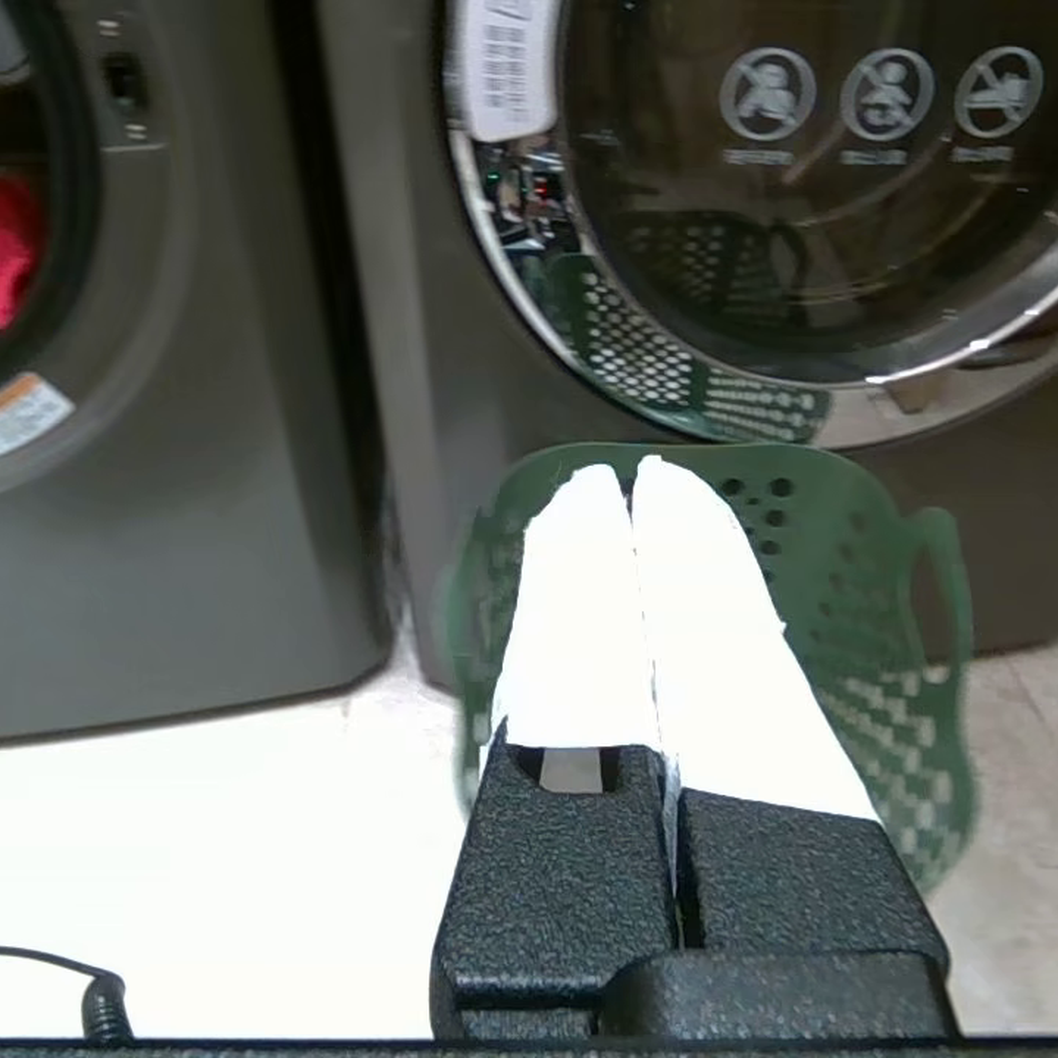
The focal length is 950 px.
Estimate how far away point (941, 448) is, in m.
0.761
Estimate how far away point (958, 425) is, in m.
0.746
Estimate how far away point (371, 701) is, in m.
0.930
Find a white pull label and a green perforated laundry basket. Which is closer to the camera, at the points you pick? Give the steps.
White pull label: at (523, 46), depth ≈ 53.6 cm
Green perforated laundry basket: at (844, 548), depth ≈ 72.5 cm
Comparison: 53.6 < 72.5
Answer: white pull label
